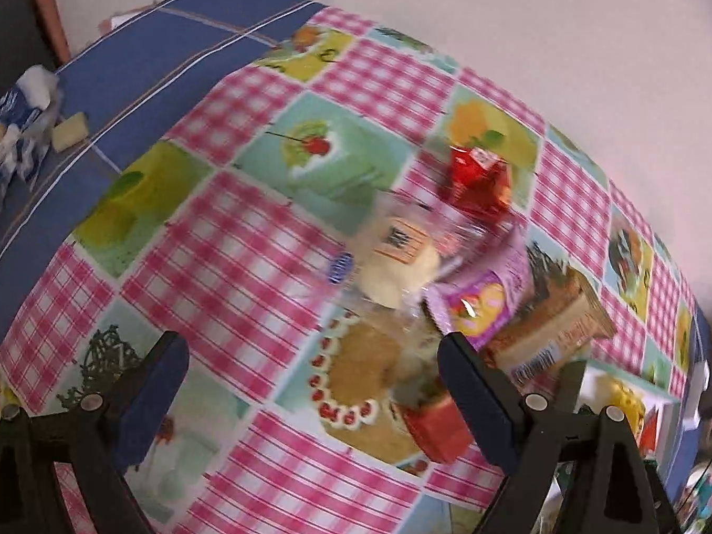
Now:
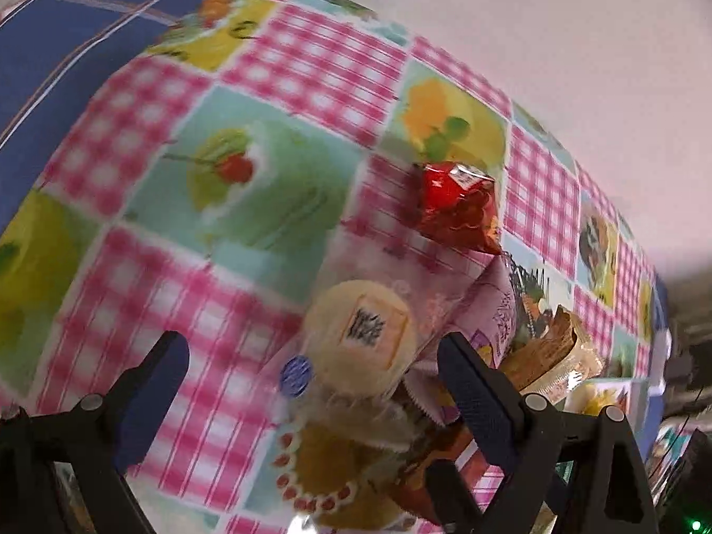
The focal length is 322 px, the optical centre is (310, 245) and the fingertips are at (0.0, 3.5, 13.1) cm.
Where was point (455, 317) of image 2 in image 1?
[472, 259]
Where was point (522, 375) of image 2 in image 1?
[533, 321]
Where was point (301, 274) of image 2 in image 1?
[356, 220]
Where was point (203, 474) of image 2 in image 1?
[248, 361]
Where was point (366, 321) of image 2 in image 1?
[396, 233]
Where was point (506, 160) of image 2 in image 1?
[537, 168]
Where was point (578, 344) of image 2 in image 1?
[584, 298]
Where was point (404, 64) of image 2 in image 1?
[452, 88]
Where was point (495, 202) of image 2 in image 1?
[508, 180]
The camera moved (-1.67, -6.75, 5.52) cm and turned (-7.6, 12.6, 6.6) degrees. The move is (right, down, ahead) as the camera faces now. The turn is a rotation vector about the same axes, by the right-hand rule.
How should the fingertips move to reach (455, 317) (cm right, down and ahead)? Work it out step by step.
In image 1: (472, 259)
Lens distortion: large, but it has little effect on this depth
Corrected for the turn = (472, 259) rotated by (7.6, -12.6, -6.6) degrees = (390, 203)
Disparity in y = 203 − 317 = -114 px
Pixels from centre = 203 − 245 = -42 px
Depth = (focal length × move down − pixels from centre × move ahead) / disparity = (322 × (-6.75) − (-42) × 5.52) / (-114) = (-2173.5 − (-231.84)) / (-114) = -1941.66 / (-114) = 17.0 cm
Right of the camera ≈ 8.4 cm
Down from the camera ≈ 4.2 cm
From the fingertips = (right, down, depth) − fingertips = (8.4, 4.2, 17.0) − (0.0, 3.5, 13.1) = (8.4, 0.7, 3.9) cm
Between the fingers? no
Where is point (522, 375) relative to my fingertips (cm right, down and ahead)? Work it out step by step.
In image 1: (533, 321)
Lens distortion: too large to triangulate
Depth ≈ 15.1 cm
Right of the camera ≈ 12.7 cm
Down from the camera ≈ 7.8 cm
From the fingertips = (right, down, depth) − fingertips = (12.7, 7.8, 15.1) − (0.0, 3.5, 13.1) = (12.7, 4.3, 2.0) cm
Between the fingers? no
